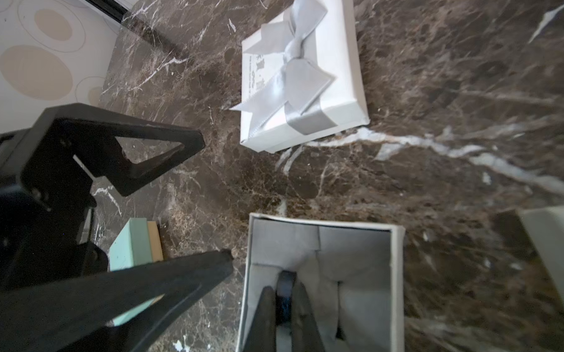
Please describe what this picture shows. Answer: A black gripper is positioned over an open white box on a dark, veined marble-like surface, with a closed white box tied with a ribbon bow nearby.
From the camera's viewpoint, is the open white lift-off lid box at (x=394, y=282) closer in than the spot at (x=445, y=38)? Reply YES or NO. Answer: YES
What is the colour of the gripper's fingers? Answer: Black
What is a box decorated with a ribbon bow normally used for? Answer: Holding a gift
